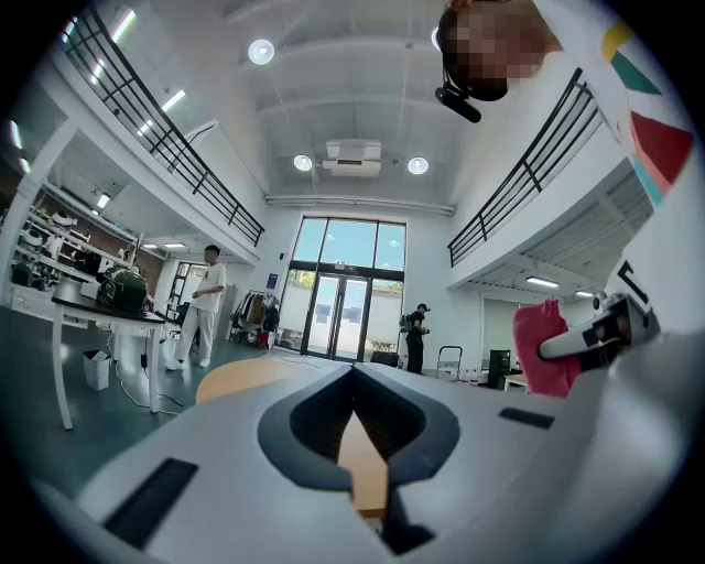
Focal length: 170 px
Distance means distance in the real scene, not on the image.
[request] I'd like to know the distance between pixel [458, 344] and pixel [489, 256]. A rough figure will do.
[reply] ~2.5 metres
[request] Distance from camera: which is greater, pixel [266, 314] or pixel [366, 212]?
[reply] Probably pixel [366, 212].
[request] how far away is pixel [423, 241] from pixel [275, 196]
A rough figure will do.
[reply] They're about 4.9 metres apart.
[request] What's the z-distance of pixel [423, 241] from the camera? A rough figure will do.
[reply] Close to 4.8 metres.
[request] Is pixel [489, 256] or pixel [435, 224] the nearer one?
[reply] That's pixel [489, 256].
